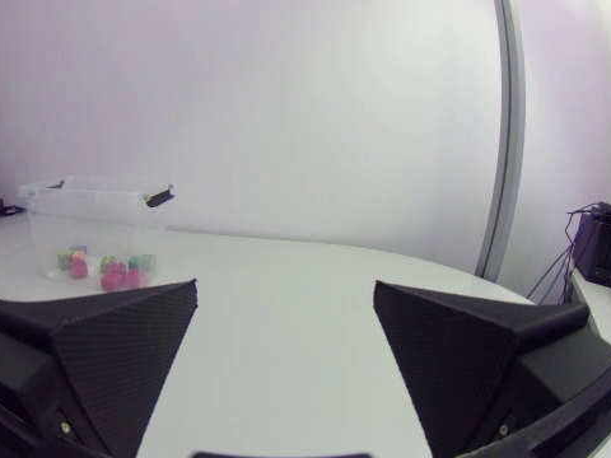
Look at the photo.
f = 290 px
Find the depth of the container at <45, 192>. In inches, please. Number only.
12.6
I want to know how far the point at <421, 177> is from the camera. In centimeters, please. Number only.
80.4
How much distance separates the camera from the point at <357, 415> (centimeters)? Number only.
25.4
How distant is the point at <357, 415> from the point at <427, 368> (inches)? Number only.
9.5
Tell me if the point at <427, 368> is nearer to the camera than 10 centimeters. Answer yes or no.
Yes.
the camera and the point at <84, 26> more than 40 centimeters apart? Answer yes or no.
Yes.
